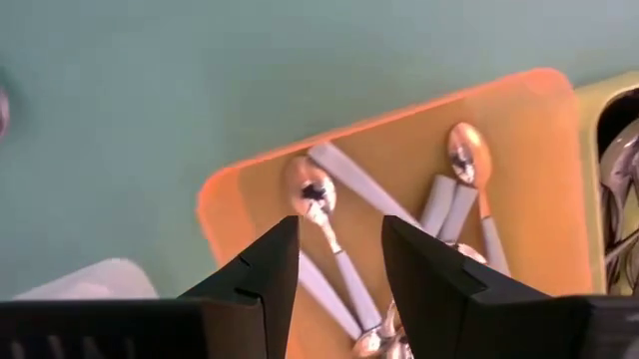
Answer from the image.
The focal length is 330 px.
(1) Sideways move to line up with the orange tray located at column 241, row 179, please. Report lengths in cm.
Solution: 6.0 left
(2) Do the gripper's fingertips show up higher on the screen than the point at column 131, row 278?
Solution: yes
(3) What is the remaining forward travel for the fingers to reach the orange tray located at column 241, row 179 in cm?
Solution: 10.0
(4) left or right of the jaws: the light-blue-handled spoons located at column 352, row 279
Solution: right
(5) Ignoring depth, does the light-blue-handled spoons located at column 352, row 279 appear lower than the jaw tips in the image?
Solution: yes
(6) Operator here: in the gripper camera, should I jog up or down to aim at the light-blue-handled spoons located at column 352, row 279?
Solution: down
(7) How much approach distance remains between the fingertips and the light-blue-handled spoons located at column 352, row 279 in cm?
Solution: 9.3
